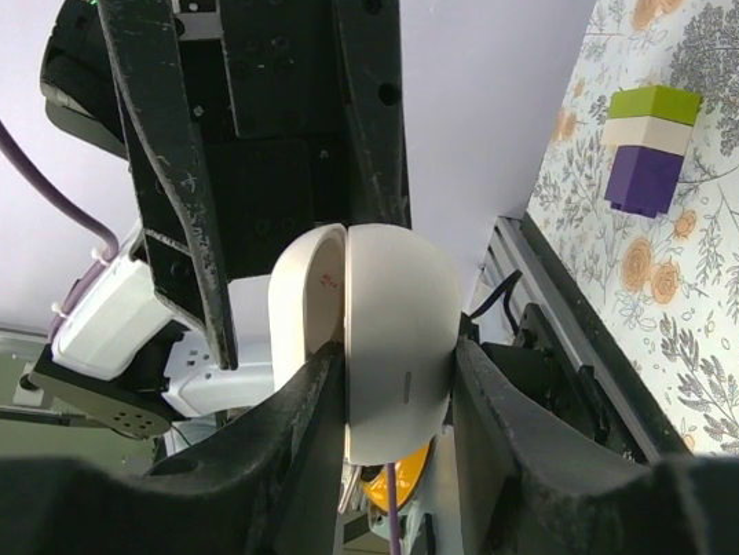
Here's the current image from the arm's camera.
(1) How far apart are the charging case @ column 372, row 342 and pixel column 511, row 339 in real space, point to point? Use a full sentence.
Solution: The distance of the charging case @ column 372, row 342 from pixel column 511, row 339 is about 0.534 metres.
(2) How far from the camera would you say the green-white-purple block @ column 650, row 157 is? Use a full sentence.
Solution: From the viewpoint of this photo, the green-white-purple block @ column 650, row 157 is 0.375 metres away.
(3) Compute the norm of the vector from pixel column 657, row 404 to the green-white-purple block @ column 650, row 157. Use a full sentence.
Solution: Measured in 3D, the distance from pixel column 657, row 404 to the green-white-purple block @ column 650, row 157 is 0.158 metres.
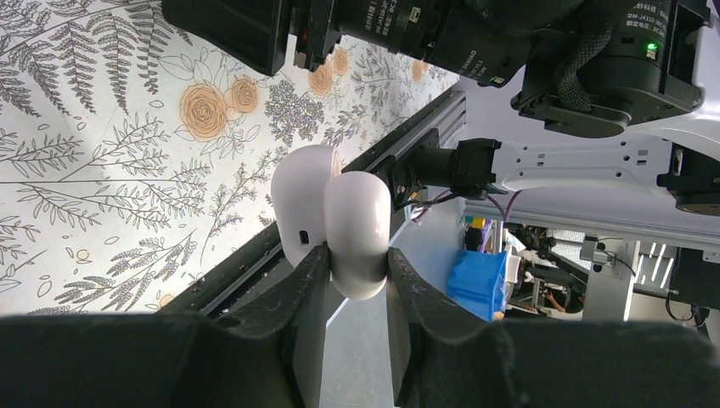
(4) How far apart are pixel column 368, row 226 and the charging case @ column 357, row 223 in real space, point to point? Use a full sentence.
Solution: The distance of pixel column 368, row 226 from the charging case @ column 357, row 223 is about 0.004 metres.
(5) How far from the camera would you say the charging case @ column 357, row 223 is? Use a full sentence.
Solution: From the viewpoint of this photo, the charging case @ column 357, row 223 is 0.122 metres away.
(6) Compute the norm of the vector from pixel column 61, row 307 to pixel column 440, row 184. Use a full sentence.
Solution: Measured in 3D, the distance from pixel column 61, row 307 to pixel column 440, row 184 is 0.496 metres.
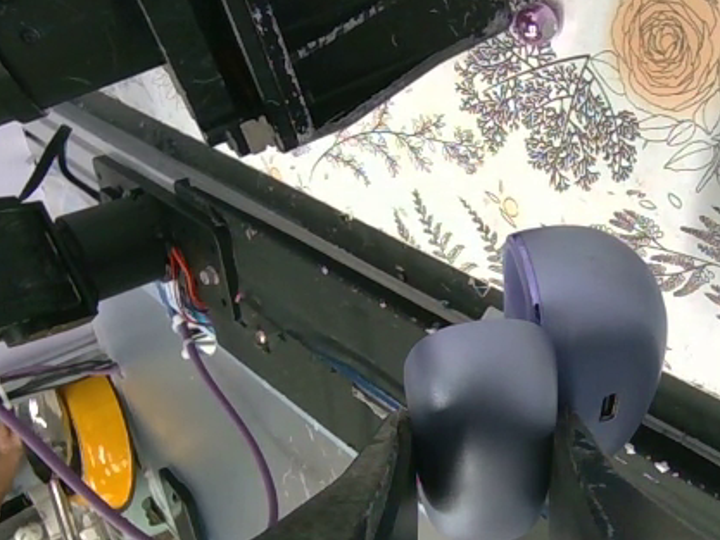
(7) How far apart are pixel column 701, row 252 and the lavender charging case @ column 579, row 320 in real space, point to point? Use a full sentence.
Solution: The distance of pixel column 701, row 252 from the lavender charging case @ column 579, row 320 is about 0.115 metres.
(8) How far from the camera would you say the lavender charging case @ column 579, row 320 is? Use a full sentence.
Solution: From the viewpoint of this photo, the lavender charging case @ column 579, row 320 is 0.125 metres away.
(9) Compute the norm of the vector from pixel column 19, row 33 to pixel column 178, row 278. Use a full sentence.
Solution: Measured in 3D, the distance from pixel column 19, row 33 to pixel column 178, row 278 is 0.392 metres.
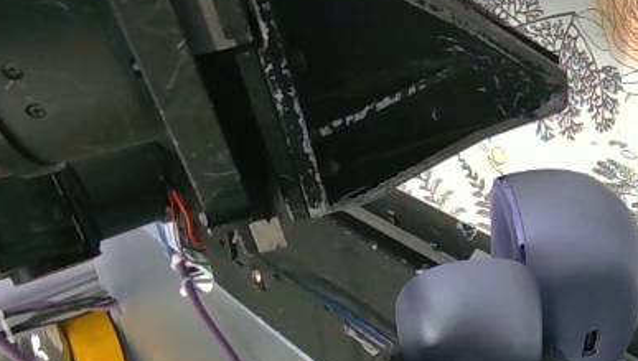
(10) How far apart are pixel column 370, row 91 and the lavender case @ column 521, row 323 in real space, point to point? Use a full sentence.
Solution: The distance of pixel column 370, row 91 from the lavender case @ column 521, row 323 is about 0.085 metres.
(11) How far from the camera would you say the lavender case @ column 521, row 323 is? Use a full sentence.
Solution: From the viewpoint of this photo, the lavender case @ column 521, row 323 is 0.115 metres away.
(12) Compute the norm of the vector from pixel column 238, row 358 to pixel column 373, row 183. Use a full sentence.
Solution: Measured in 3D, the distance from pixel column 238, row 358 to pixel column 373, row 183 is 0.435 metres.
